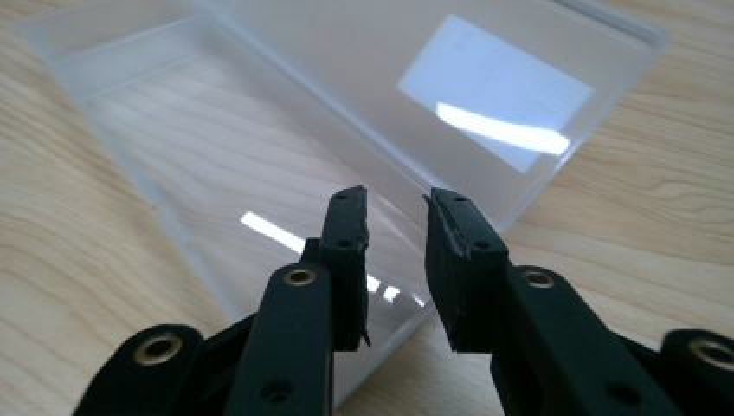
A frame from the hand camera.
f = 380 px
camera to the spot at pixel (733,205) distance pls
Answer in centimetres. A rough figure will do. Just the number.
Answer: 15
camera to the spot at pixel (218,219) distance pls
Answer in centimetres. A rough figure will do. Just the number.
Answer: 13
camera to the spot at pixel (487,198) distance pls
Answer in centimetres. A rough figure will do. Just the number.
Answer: 14
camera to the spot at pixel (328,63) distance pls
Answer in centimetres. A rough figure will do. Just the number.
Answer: 19
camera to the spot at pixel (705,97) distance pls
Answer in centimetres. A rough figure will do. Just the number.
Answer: 19
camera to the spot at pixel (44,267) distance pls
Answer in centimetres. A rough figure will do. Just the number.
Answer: 12
